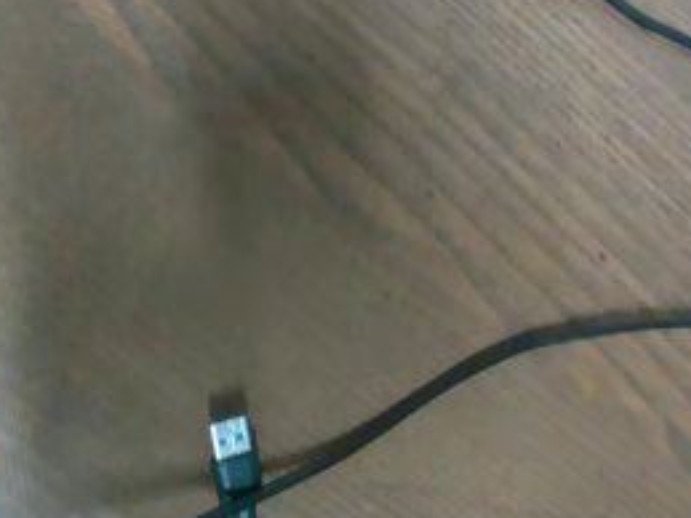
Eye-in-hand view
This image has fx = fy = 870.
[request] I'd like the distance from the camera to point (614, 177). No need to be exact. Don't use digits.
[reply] Three hundred seventy-one millimetres.
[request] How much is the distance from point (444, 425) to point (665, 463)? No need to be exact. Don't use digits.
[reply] Ninety-six millimetres.
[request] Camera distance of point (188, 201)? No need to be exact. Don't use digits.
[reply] Two hundred ninety-two millimetres.
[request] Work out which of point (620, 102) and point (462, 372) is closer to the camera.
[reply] Point (462, 372).
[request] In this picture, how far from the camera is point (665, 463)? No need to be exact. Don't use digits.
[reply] Three hundred fifty-five millimetres.
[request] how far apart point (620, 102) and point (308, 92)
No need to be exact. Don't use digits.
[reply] One hundred thirty-six millimetres.
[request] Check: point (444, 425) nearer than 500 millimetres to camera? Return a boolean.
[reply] True
